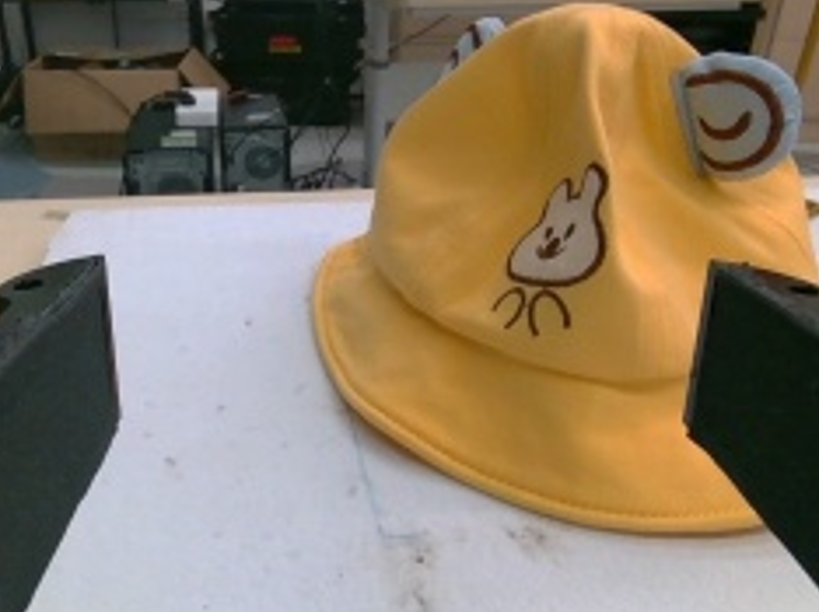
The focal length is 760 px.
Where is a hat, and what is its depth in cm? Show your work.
Location: (505, 306)
Edge pixels: (512, 502), (631, 12)
Size in the image = sqrt((631 - 512)^2 + (502 - 12)^2) = 504 px
Physical size: about 16.0 cm
Depth = focal length * physical size / size in the image = 760 * 16.0 / 504 = 24.1 cm
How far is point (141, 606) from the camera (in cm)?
19.7
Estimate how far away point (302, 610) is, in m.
0.197
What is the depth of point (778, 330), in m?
0.085
